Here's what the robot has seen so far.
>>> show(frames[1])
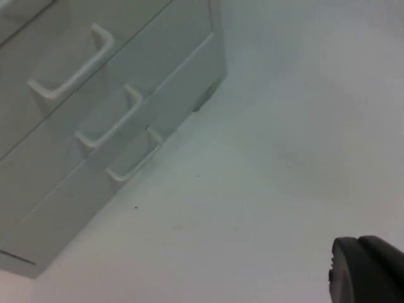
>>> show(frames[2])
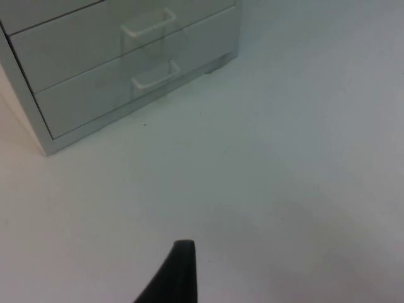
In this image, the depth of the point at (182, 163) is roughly 0.506 metres.
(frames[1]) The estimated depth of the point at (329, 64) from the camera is 0.523 metres.
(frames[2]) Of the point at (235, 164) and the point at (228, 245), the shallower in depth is the point at (228, 245).
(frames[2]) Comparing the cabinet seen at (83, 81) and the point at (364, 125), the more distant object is the point at (364, 125).
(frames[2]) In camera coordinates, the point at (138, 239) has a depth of 0.436 metres.
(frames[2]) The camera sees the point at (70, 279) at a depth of 0.406 metres.
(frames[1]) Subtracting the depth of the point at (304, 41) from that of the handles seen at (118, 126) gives -0.180 metres.
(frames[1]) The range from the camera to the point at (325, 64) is 0.524 metres.
